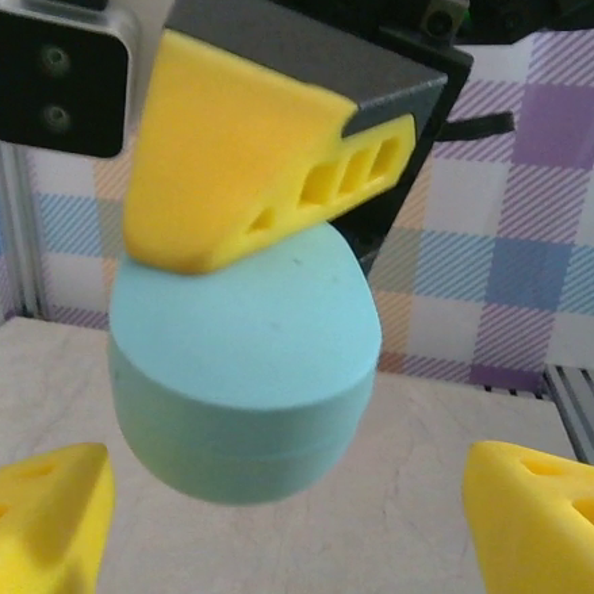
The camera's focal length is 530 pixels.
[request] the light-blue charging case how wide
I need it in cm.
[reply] 3.7 cm
